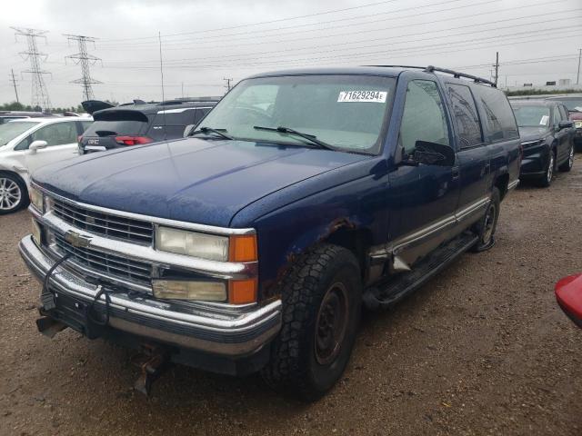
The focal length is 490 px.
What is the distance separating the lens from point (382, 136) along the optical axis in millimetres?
3242

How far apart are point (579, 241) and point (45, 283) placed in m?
6.03

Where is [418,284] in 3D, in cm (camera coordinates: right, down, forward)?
(98, 51, 372)

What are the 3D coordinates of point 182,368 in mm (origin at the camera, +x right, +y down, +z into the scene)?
(-704, 975, 3148)

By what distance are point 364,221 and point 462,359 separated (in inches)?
48.7

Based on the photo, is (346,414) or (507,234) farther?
(507,234)

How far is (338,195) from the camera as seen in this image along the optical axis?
269 cm

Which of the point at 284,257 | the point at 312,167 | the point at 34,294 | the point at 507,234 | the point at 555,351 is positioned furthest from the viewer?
the point at 507,234

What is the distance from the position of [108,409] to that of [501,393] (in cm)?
228

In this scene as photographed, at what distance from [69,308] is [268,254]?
1132mm

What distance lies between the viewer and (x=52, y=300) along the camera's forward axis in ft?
8.70

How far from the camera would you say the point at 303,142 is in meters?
3.29

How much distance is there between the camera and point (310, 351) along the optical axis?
101 inches

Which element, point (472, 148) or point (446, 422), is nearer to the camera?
point (446, 422)

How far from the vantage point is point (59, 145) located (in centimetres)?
881

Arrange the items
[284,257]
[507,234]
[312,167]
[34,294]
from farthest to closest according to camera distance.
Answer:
[507,234] > [34,294] > [312,167] > [284,257]

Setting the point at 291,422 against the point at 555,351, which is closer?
the point at 291,422

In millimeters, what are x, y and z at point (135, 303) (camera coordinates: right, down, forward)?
(-744, 410, 2318)

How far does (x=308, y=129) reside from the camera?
3418 mm

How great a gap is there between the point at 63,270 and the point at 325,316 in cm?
149

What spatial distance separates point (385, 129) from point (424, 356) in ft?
5.15

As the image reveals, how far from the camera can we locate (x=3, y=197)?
7.93 meters

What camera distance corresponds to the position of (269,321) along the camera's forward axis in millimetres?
2285
